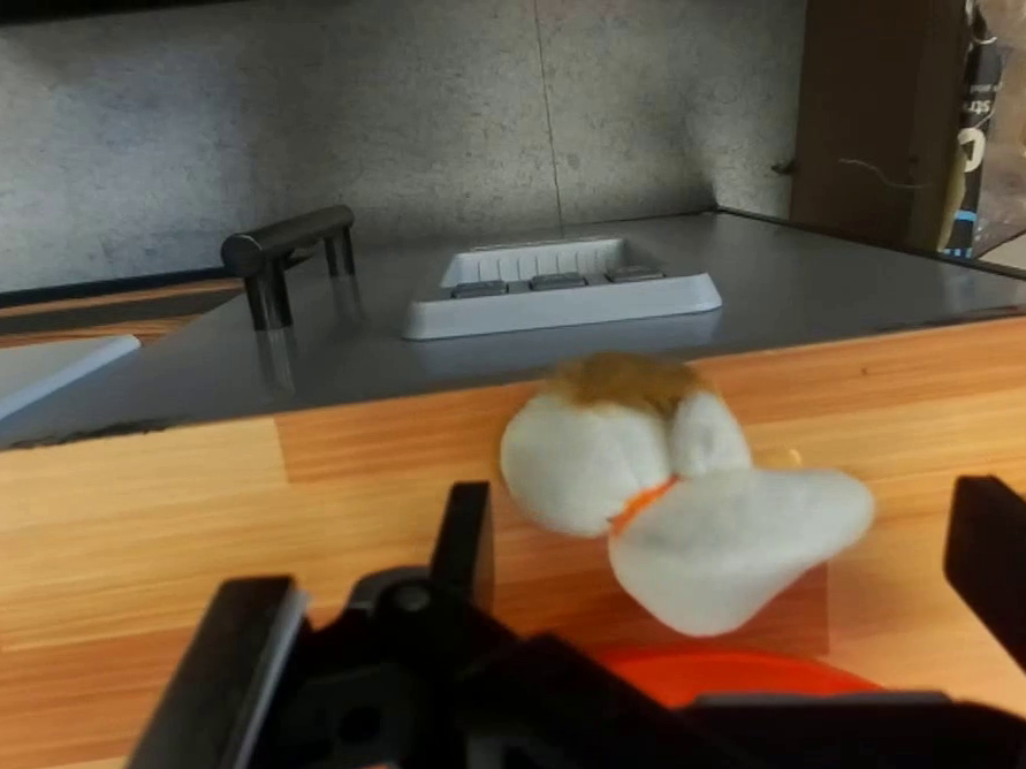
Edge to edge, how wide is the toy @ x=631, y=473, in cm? 3.6 centimetres.
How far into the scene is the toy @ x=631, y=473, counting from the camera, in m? 0.149 metres.
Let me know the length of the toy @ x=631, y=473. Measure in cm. 6.1 centimetres.
